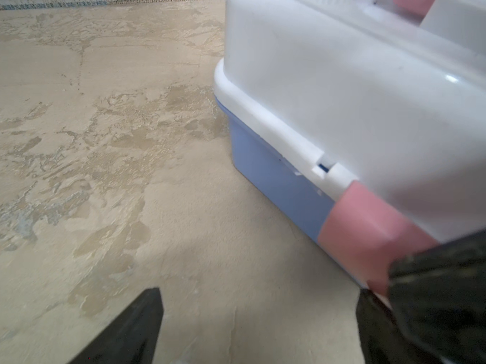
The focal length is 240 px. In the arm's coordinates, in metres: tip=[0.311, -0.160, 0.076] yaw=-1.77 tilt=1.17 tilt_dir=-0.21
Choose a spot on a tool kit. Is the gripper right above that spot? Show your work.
Tool kit: at (391, 100)
Spot straight below the gripper: (250, 330)
Offset right in the picture: about 0.041 m
Offset up in the picture: about 0.043 m
Picture right, in the arm's axes = (cos(yaw), sin(yaw)) = (cos(-1.77), sin(-1.77)) = (-0.198, -0.980)
Picture up, in the arm's axes = (-sin(yaw), cos(yaw)) = (0.980, -0.198)
Move = offset right * picture right + offset up * picture up = 0.041 * (-0.198, -0.980) + 0.043 * (0.980, -0.198) = (0.034, -0.049) m
Goal = tip + move = (0.311, -0.160) + (0.034, -0.049) = (0.345, -0.209) m
Distance to move = sqrt(0.034^2 + (-0.049)^2) = 0.060 m
Lined up (within 0.02 m)? 0.060 >= 0.02, so no
